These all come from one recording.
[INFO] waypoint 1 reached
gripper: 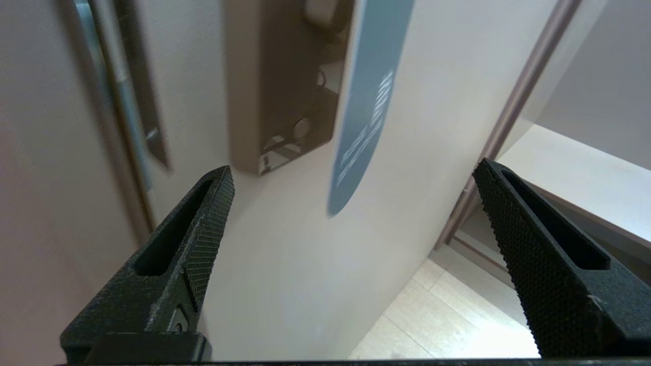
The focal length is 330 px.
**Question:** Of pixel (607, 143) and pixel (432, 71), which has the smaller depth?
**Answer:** pixel (432, 71)

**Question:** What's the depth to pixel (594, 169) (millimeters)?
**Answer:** 1080 mm

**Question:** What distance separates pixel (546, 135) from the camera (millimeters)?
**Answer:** 1223 mm

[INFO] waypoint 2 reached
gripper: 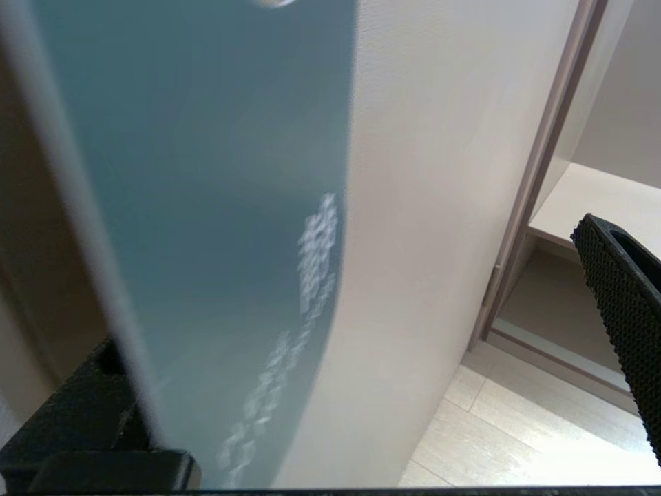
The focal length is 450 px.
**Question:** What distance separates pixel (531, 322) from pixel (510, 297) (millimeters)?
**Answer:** 96 mm

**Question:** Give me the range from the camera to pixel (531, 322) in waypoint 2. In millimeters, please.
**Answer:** 1174 mm

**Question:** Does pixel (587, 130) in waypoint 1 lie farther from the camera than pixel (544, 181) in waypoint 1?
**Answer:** yes

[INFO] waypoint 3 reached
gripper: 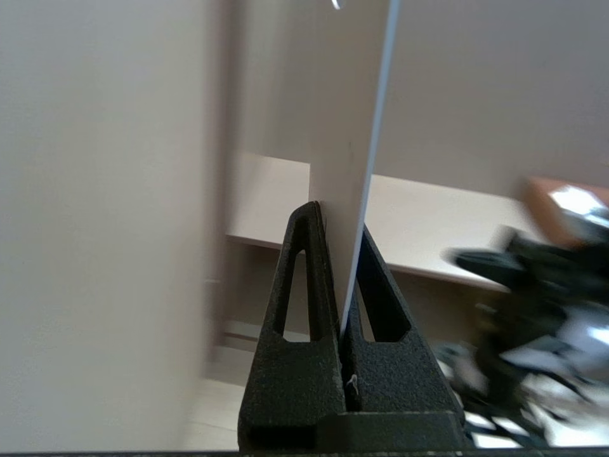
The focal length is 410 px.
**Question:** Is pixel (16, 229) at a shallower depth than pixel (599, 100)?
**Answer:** yes

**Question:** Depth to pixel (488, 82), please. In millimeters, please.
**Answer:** 1134 mm

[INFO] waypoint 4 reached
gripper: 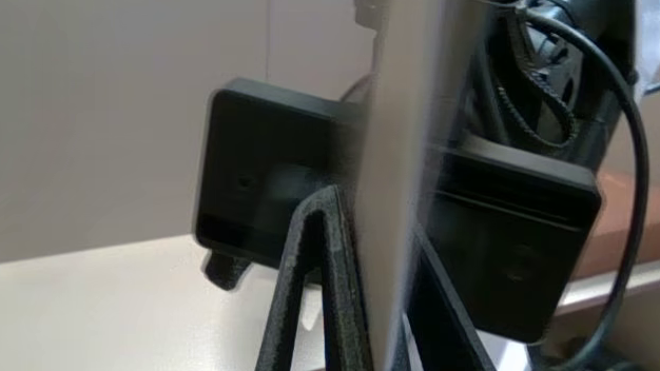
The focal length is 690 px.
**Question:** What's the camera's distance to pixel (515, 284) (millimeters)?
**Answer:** 214 mm

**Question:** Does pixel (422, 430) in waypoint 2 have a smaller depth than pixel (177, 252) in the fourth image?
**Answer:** yes

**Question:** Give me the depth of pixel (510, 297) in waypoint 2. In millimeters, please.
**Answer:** 1241 mm

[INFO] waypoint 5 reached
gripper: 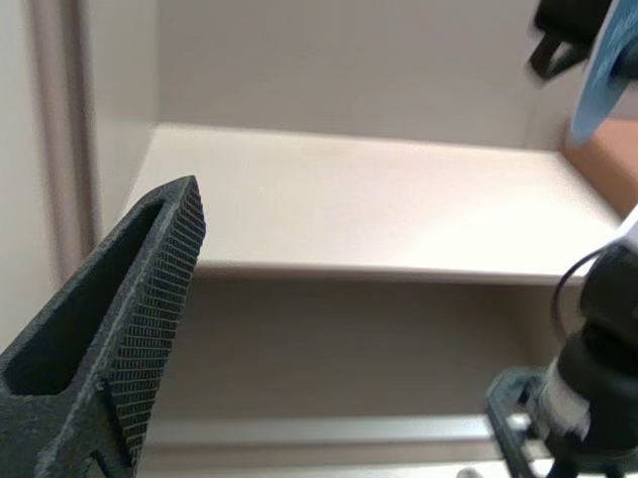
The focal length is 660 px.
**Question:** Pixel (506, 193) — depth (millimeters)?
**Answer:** 1129 mm

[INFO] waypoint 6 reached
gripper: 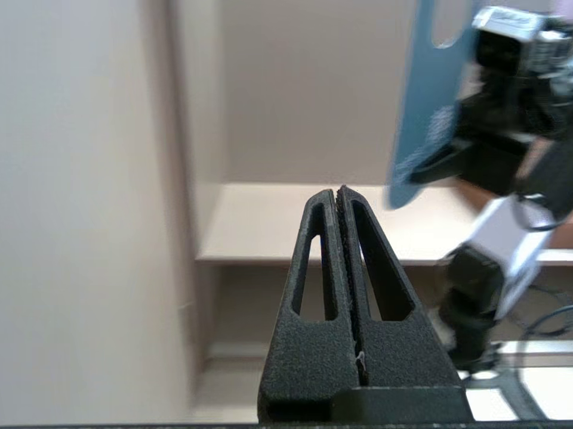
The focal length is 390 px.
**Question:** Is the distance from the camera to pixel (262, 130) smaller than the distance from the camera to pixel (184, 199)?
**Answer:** no

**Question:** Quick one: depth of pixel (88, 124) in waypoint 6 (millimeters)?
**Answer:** 457 mm

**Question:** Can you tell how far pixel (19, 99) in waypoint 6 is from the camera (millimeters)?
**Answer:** 338 mm

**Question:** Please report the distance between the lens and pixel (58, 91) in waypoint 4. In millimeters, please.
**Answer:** 1028 mm

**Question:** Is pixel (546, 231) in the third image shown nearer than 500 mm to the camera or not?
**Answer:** no

